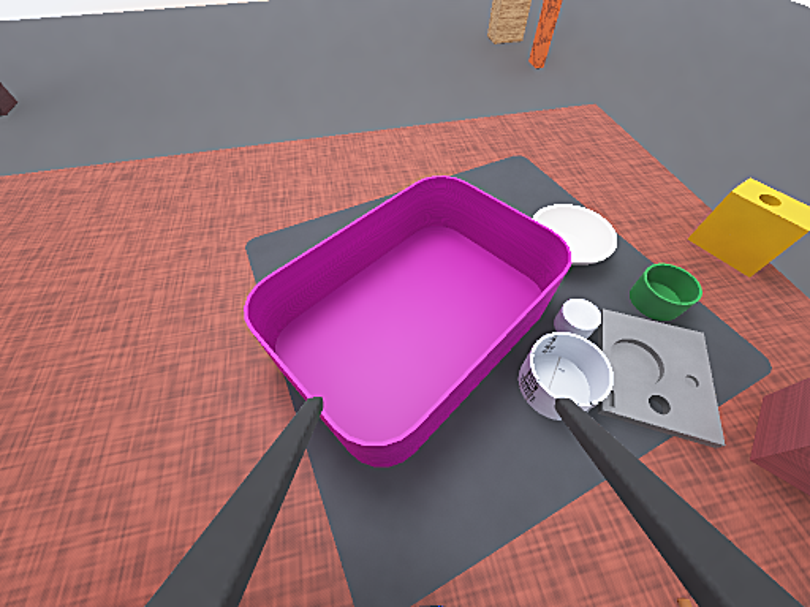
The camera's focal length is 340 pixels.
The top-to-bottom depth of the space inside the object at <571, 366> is 1.5 inches.
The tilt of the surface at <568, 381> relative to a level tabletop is 0 degrees.
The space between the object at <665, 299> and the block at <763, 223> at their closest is 3.7 inches.
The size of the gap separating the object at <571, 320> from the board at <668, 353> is 0.3 inches.
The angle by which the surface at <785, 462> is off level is 90 degrees.
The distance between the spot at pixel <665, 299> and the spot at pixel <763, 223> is 5.9 inches.
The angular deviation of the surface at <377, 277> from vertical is 90 degrees.
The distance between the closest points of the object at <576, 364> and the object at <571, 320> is 0.8 inches.
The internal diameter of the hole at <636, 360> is 1.9 inches.
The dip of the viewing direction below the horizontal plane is 55 degrees.
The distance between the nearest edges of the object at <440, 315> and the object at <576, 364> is 0.7 inches.
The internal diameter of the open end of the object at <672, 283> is 2.0 inches.
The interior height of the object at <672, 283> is 1.1 inches.
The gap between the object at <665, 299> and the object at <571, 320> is 2.4 inches.
